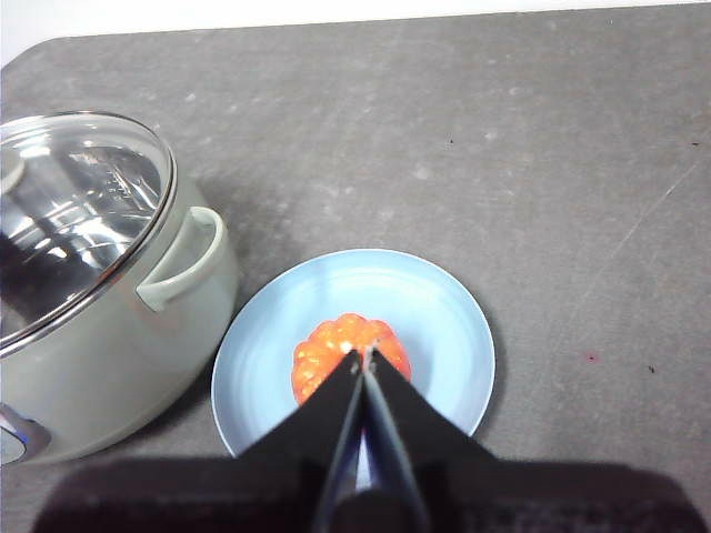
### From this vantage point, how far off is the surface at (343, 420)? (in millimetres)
Around 91 millimetres.

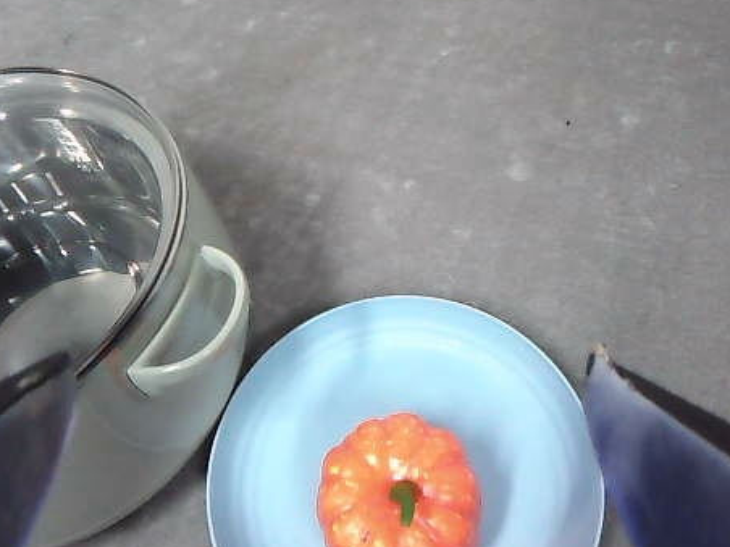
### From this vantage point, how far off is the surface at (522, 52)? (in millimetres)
Around 564 millimetres.

